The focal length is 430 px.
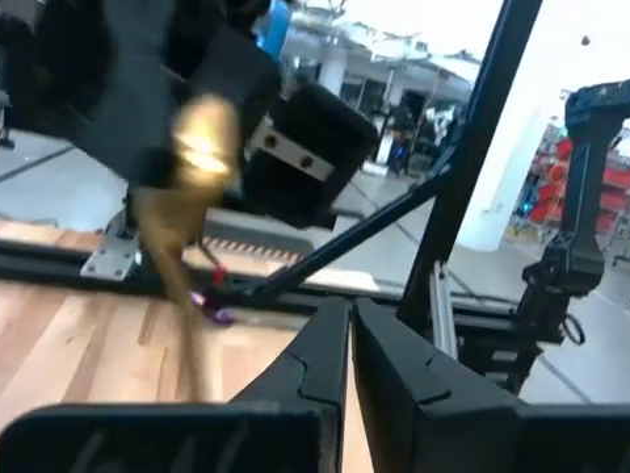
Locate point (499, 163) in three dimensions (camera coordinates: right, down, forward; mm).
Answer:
(1664, -658, 3849)

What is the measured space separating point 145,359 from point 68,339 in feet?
0.254

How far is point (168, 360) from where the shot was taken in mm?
420

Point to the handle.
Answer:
(188, 327)

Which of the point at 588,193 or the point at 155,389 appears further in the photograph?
the point at 588,193

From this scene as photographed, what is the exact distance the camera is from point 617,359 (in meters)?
2.768

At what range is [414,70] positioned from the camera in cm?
450.5

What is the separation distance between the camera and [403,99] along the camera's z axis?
4576 mm

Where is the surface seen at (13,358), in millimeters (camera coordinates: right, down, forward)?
(-268, 108, 370)

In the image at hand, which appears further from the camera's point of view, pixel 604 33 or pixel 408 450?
pixel 604 33

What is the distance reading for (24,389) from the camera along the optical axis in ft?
1.119

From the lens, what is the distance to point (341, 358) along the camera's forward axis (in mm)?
72

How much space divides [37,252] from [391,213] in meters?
0.449

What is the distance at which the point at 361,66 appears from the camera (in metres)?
4.550

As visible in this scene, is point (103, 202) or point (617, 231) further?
point (617, 231)

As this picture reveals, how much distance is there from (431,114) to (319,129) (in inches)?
186.43

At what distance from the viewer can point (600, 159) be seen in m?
0.625

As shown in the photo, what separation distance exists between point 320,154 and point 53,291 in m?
0.430
